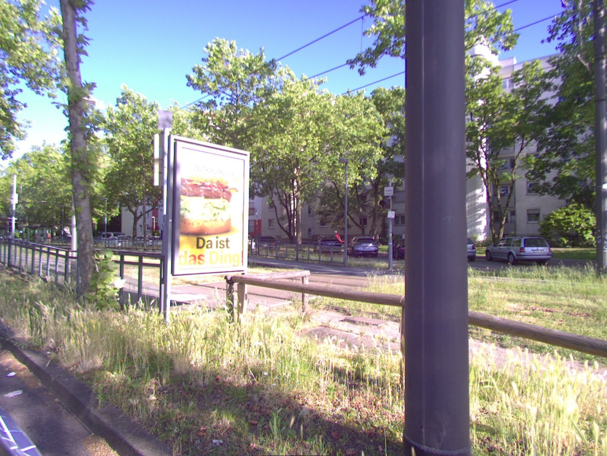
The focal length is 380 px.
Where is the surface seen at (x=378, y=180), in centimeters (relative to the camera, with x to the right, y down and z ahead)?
(734, -452, 3750)

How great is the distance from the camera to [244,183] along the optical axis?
20.5ft

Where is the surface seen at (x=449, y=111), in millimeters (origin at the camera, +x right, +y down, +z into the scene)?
(746, -578, 1945)

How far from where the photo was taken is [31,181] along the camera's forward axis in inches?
1886

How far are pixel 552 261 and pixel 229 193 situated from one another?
21133mm

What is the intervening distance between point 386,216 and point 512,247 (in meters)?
24.9

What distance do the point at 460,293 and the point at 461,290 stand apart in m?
1.10

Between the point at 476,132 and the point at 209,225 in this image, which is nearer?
the point at 476,132

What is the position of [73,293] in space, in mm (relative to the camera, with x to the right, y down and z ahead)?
(-4378, 1206, 7122)

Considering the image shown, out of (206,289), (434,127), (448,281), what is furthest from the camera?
(448,281)

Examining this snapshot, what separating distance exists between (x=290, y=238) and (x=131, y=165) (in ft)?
60.6

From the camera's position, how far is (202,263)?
221 inches

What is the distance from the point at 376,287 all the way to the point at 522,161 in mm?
36922

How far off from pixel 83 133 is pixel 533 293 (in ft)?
31.7

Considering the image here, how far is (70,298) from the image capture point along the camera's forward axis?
25.7 ft

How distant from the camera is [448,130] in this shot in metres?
1.94

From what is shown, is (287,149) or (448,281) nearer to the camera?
(448,281)

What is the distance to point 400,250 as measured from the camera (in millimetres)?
23485

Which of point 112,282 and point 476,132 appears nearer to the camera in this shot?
point 476,132

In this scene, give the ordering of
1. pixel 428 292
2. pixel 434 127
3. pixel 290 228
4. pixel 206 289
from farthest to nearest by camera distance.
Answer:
pixel 290 228, pixel 206 289, pixel 428 292, pixel 434 127

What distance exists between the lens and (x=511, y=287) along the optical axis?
32.4ft

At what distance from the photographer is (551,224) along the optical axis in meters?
33.1

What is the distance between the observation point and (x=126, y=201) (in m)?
54.0
